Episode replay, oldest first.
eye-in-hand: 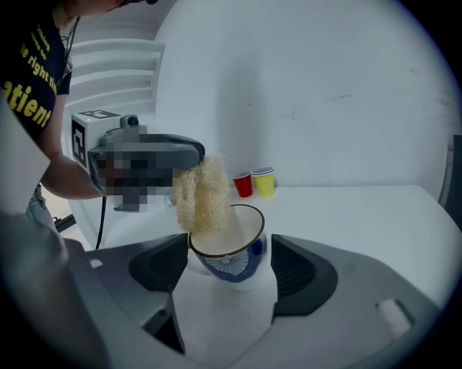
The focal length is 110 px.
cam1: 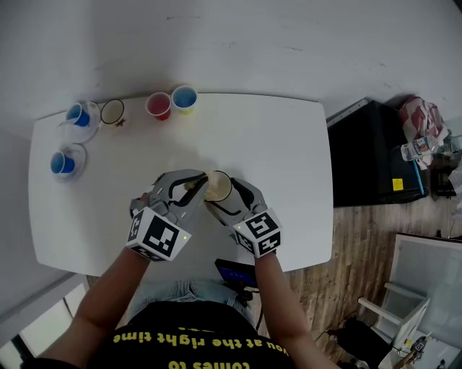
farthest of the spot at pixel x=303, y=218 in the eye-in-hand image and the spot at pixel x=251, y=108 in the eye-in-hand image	the spot at pixel x=251, y=108 in the eye-in-hand image
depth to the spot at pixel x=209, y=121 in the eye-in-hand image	48 cm
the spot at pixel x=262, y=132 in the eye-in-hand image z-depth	35 cm
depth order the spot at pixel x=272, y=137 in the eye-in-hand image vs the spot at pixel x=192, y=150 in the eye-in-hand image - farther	the spot at pixel x=272, y=137 in the eye-in-hand image
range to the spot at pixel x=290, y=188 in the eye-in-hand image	34 cm
